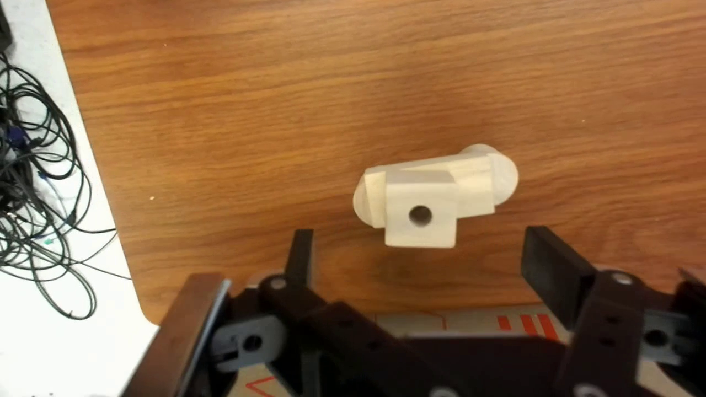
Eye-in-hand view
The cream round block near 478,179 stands 47 mm high.
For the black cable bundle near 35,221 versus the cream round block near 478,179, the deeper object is the black cable bundle.
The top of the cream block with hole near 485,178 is 44 mm above the table.
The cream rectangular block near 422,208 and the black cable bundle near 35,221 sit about 1336 mm from each other.
